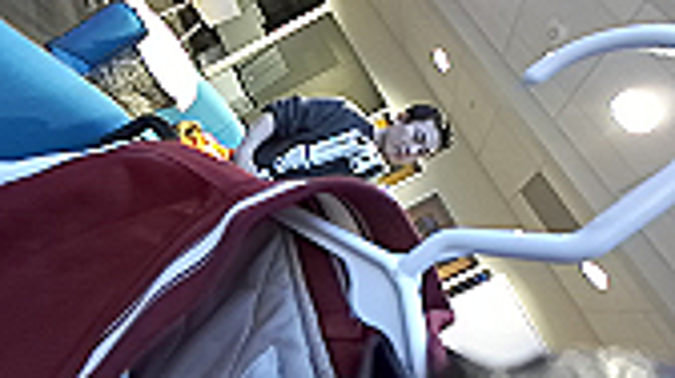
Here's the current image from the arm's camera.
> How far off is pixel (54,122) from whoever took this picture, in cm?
Approximately 82.3 cm
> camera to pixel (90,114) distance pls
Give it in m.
Approximately 0.893 m
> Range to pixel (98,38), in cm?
Approximately 145.2 cm
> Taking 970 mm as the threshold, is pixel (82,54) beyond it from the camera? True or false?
True
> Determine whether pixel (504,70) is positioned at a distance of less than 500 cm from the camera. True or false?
True
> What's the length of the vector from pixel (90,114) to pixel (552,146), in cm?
Approximately 251.8 cm
